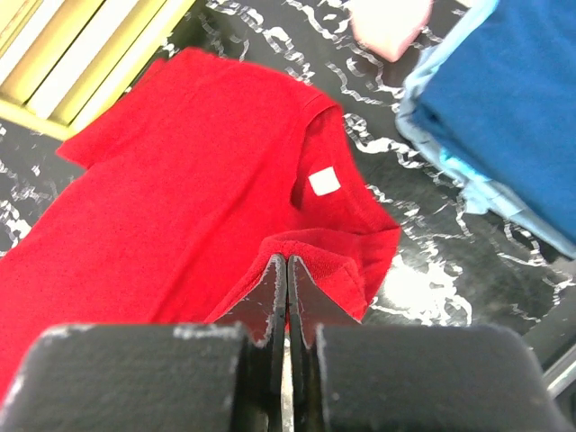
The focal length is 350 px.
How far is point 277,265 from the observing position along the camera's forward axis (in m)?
0.13

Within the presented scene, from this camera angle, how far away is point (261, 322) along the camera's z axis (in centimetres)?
8.1

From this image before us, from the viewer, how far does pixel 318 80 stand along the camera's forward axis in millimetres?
410

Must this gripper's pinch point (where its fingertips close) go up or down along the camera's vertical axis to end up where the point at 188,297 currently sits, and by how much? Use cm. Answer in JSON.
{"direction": "down", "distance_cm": 7.2}

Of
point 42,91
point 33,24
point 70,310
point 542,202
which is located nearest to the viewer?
point 542,202

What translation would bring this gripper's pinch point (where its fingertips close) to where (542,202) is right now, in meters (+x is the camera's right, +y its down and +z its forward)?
(0.201, -0.033, 0.128)

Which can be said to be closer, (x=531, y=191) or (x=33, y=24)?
(x=531, y=191)

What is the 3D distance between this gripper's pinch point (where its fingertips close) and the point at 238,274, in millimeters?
265

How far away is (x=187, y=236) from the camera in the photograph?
422 millimetres

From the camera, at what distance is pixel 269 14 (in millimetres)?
435

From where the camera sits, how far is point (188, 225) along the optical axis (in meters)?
0.42

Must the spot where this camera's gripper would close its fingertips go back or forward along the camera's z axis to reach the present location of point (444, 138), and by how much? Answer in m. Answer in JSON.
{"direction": "forward", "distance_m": 0.156}

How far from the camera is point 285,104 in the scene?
410mm

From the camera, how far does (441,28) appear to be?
1.258 feet

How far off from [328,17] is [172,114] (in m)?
0.22

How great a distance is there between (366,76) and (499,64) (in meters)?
0.15

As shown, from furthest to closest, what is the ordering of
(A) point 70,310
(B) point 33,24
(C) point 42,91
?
(A) point 70,310
(C) point 42,91
(B) point 33,24

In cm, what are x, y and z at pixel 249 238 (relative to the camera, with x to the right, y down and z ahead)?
(-4.8, 2.1, 40.5)

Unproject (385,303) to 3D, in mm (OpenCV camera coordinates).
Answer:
(98, 88, 368)

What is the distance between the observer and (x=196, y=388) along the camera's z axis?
0.100 ft

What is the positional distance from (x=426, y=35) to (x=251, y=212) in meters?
0.28

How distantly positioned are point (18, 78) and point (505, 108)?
469mm

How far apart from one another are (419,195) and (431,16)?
203 millimetres

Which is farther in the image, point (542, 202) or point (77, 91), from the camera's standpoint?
point (77, 91)

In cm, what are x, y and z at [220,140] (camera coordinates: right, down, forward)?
(-8.6, -9.5, 42.6)

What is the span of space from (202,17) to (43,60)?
196 millimetres
